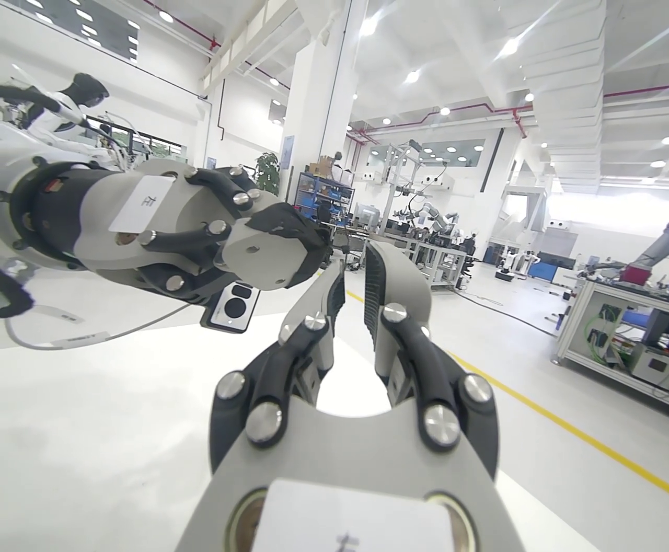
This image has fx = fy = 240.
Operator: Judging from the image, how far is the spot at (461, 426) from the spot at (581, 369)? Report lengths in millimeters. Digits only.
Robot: 3523
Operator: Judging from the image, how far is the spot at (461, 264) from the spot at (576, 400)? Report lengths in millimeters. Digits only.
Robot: 2781
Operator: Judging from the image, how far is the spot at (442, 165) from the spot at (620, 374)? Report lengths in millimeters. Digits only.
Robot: 5948
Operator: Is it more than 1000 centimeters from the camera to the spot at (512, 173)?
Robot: No
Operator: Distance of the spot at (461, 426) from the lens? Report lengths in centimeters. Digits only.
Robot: 6.3
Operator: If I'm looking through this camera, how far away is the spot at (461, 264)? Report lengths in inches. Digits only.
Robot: 174.8
